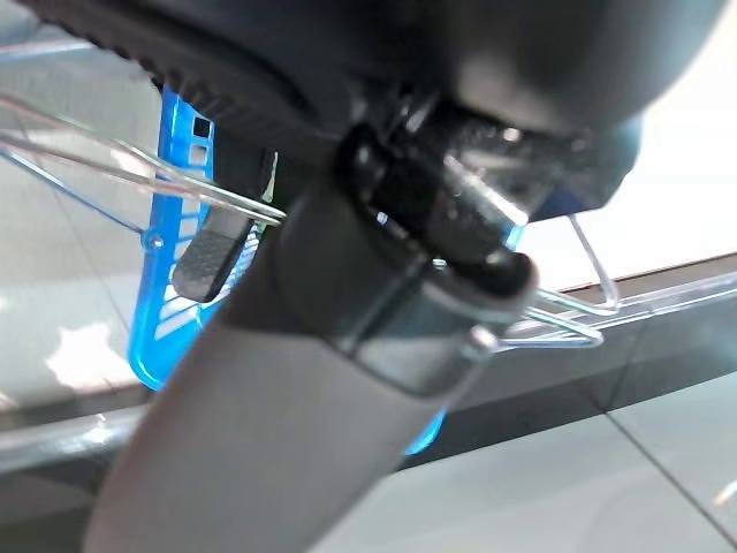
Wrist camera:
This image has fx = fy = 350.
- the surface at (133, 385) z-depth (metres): 0.599
